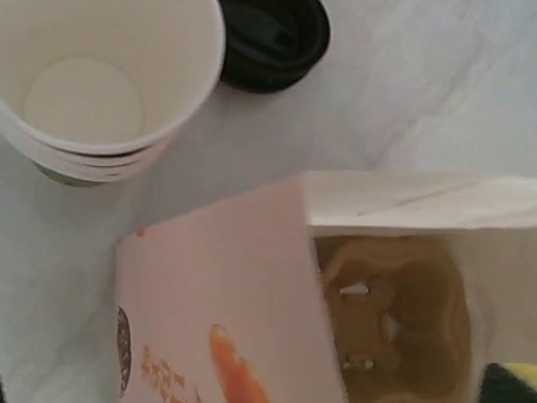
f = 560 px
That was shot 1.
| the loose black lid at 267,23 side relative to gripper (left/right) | Right. |
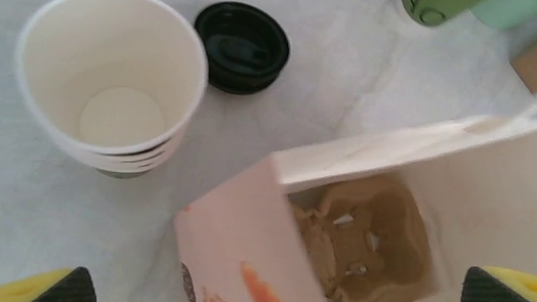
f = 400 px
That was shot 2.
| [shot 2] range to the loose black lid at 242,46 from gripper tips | 12.1 inches. |
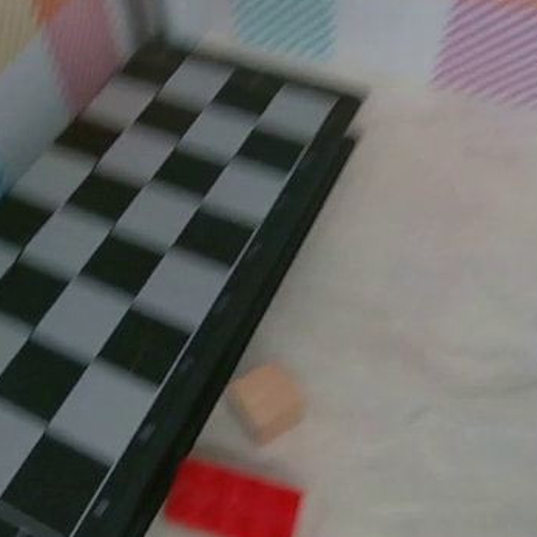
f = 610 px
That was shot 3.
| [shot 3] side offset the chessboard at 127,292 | 2.8 inches left. |
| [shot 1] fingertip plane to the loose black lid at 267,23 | 12.0 inches. |
